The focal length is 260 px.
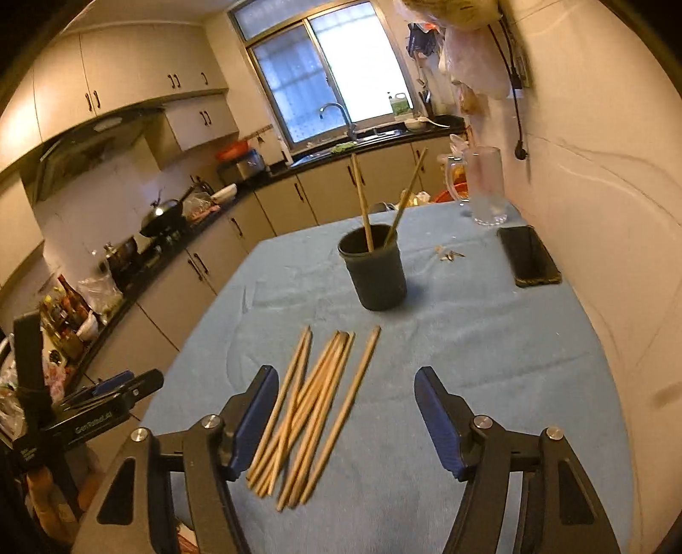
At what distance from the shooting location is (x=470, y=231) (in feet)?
1.498

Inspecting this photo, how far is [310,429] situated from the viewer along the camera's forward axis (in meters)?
0.260

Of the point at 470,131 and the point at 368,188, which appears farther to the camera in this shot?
the point at 368,188

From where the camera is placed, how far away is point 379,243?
0.370m

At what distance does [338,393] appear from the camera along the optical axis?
0.293 metres

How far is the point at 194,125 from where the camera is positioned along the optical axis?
52.60 inches

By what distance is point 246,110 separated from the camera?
1686 mm

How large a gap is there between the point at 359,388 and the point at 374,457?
8.6 centimetres

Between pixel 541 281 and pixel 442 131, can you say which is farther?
pixel 442 131

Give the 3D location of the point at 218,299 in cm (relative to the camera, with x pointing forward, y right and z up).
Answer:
(57.4, -30.3, 0.3)

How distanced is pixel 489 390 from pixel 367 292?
0.203m

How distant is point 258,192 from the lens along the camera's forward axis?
5.392 ft

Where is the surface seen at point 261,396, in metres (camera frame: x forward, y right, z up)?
(0.096, -0.033, -0.038)

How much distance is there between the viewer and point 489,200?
42.7 cm

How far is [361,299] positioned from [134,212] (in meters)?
1.737

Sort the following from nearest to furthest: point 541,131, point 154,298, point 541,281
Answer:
point 541,281 → point 541,131 → point 154,298

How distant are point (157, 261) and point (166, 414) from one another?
0.988 meters

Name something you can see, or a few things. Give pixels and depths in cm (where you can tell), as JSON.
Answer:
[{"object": "black phone", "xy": [529, 256], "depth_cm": 34.1}, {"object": "glass mug", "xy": [484, 188]}]
